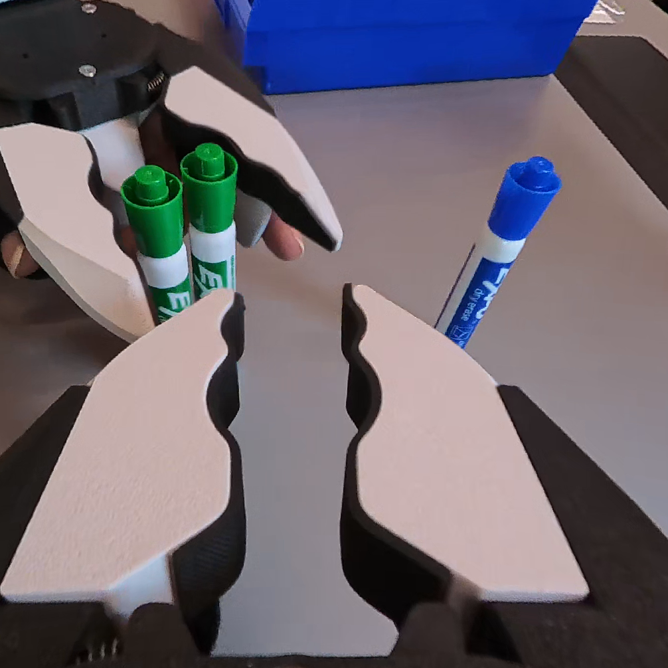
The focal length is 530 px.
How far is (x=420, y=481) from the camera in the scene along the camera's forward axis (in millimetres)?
78

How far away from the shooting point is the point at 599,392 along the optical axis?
0.29 meters

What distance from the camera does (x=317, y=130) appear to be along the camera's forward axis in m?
0.40

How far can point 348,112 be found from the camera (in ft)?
1.37

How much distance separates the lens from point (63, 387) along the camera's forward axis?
0.796 feet

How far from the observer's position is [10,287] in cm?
27.2

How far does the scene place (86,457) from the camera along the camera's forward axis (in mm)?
78

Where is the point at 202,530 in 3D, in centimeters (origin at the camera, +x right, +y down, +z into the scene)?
(-1.7, 2.5, 6.8)

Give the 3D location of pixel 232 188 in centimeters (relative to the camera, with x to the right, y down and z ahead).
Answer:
(-3.4, -4.8, 17.3)

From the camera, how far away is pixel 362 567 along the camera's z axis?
0.245ft

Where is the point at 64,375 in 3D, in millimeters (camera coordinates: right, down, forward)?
(-130, 19, 246)

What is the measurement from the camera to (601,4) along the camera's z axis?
0.61 meters
